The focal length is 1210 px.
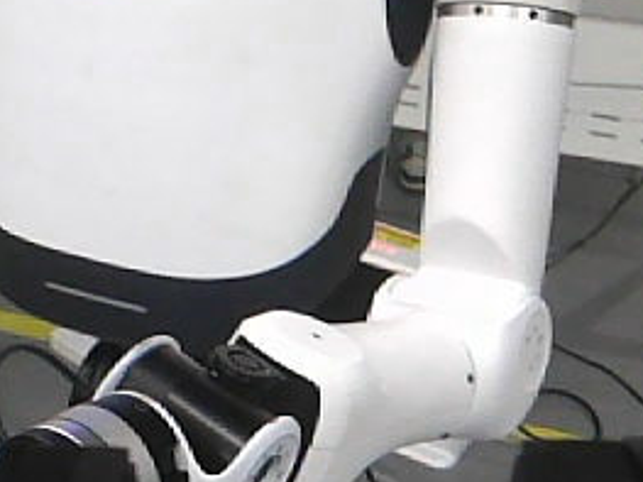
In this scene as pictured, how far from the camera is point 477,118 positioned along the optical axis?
71.4cm

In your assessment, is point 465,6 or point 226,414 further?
point 465,6

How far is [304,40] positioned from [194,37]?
0.065 metres

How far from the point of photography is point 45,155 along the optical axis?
0.767 metres

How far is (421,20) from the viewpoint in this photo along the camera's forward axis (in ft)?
2.549

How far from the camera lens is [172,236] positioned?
29.96 inches

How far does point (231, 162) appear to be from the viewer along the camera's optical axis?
2.417 feet

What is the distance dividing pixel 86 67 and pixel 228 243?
0.457 ft

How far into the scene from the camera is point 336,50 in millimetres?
725

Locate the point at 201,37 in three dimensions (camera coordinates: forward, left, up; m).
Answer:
(0.702, 0.070, 0.119)

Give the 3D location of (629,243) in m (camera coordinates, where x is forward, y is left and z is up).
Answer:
(2.750, -0.701, -0.005)

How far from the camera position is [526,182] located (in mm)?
721

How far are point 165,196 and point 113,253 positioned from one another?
0.188 ft

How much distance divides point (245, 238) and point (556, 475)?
64.9cm

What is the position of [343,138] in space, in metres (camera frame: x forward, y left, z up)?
(0.770, -0.014, 0.066)

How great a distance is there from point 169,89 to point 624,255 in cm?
212.2

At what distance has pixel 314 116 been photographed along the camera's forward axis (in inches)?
29.25

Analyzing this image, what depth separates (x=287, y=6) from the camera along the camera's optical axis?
697 mm

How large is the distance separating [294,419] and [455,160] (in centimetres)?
25.9
